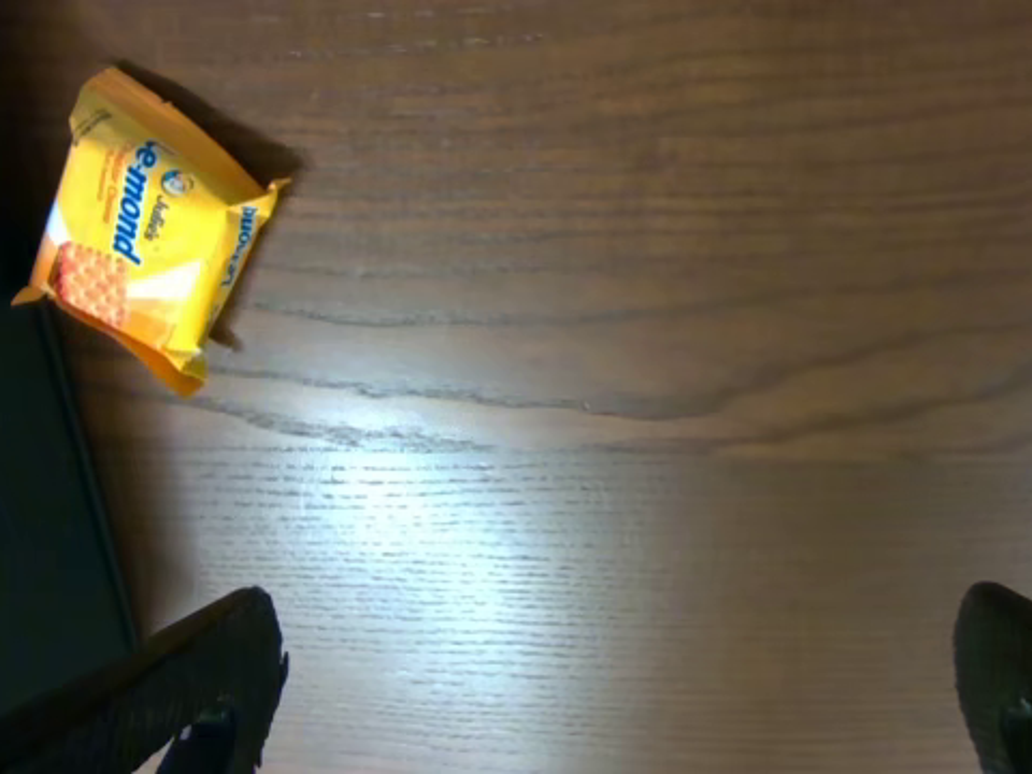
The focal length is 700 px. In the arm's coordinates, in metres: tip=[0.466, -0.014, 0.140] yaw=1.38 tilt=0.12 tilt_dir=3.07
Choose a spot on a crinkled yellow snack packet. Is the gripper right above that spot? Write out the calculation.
Crinkled yellow snack packet: at (162, 211)
Going straight down, the gripper lands at: (615, 351)
Offset right in the image ~ -0.132 m
Offset up in the image ~ 0.047 m
Image right, in the arm's axes = (cos(yaw), sin(yaw)) = (cos(1.38), sin(1.38)) = (0.190, 0.982)
Image up, in the arm's axes = (-sin(yaw), cos(yaw)) = (-0.982, 0.190)
Move = offset right * image right + offset up * image up = -0.132 * (0.190, 0.982) + 0.047 * (-0.982, 0.190) = (-0.071, -0.121) m
Target = tip + move = (0.466, -0.014) + (-0.071, -0.121) = (0.395, -0.135) m
Length of the move = sqrt((-0.071)**2 + (-0.121)**2) = 0.140 m
Lined up (within 0.02 m)? 0.140 >= 0.02, so no
